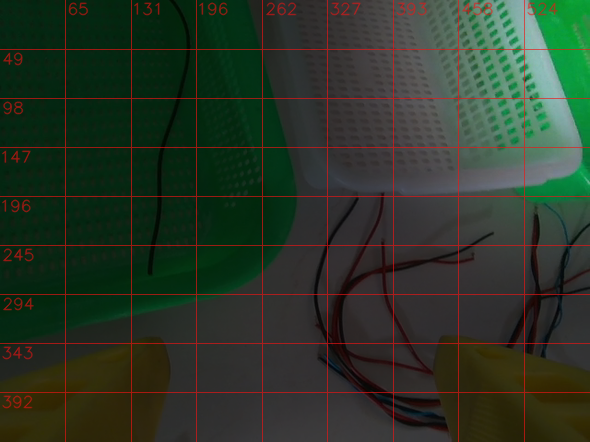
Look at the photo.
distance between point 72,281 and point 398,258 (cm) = 27.3
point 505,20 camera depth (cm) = 35.9
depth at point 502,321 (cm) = 36.6
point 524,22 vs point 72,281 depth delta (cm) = 9.1
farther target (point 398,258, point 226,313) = point 398,258
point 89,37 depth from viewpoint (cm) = 30.6
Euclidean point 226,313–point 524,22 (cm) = 38.6
